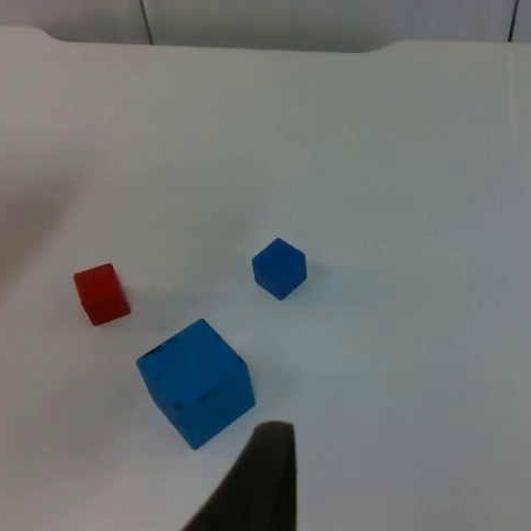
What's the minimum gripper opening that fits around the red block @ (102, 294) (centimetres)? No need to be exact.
~3 cm.

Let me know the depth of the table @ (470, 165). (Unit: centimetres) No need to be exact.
~59 cm.

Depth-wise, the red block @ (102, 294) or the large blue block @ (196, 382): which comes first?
The large blue block.

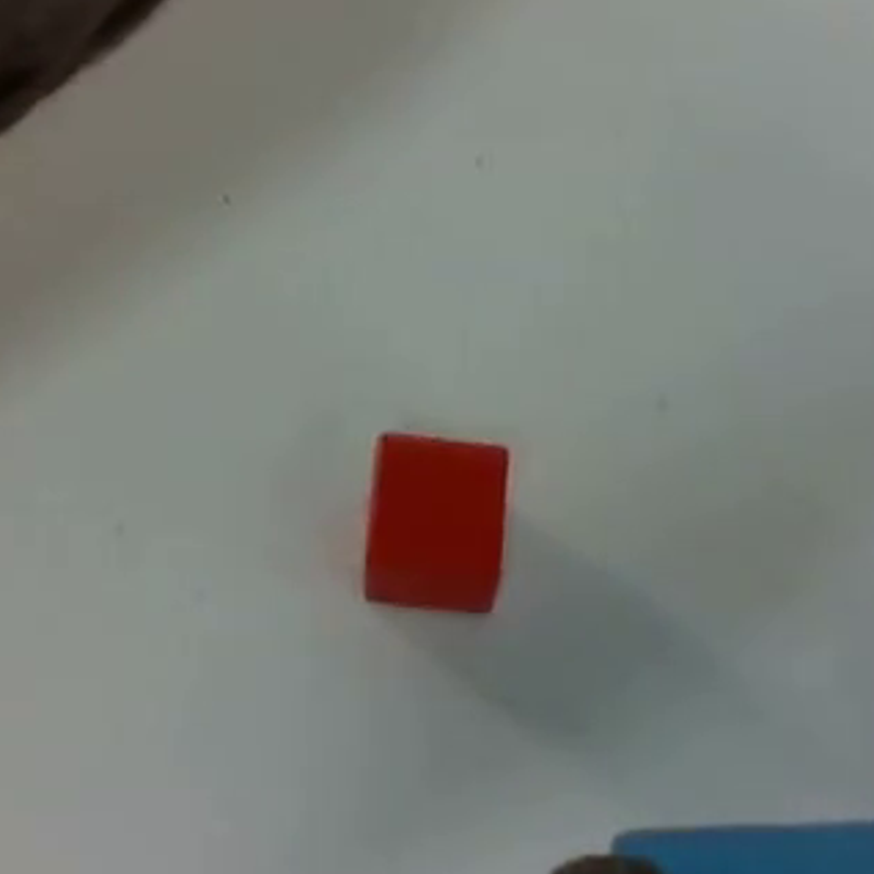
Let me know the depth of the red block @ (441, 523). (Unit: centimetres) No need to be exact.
~35 cm.

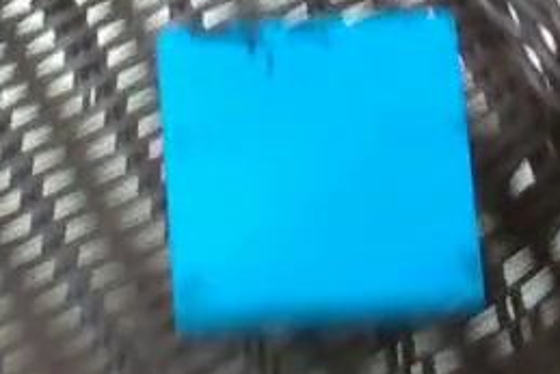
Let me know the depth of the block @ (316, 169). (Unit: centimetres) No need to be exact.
~22 cm.

